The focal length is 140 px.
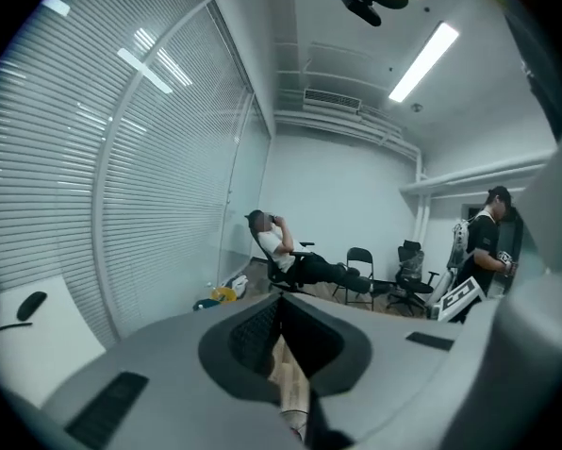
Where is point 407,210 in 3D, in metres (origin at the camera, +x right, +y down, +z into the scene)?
(2.478, -0.272, 2.214)

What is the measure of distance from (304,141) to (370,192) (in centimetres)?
151.1

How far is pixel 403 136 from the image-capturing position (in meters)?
1.794

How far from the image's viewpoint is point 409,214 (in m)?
2.212

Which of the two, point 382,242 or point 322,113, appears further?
point 382,242

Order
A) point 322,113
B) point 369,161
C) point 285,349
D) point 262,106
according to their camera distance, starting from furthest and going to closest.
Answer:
point 369,161
point 322,113
point 262,106
point 285,349

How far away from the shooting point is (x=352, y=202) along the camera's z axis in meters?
2.306

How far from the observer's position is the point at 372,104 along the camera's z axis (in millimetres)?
1702

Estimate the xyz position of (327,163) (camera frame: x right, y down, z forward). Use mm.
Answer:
(823, -1085, 2316)

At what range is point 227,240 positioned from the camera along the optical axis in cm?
149.1

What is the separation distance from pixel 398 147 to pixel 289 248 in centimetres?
267.1

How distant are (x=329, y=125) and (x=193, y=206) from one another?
2354 mm

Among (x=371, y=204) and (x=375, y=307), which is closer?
(x=375, y=307)

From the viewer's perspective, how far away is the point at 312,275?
1.356 m

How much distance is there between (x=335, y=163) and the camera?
7.566ft

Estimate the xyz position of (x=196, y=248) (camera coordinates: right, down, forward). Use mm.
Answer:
(-640, 180, 979)

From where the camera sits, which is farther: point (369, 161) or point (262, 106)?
point (369, 161)

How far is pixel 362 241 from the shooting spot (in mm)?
2312

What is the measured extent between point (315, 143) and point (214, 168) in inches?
79.69

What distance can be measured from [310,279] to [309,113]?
95.04 inches

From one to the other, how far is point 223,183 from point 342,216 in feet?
6.455

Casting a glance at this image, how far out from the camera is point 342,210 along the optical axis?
232.5 centimetres

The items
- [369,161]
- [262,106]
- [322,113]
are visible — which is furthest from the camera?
[369,161]
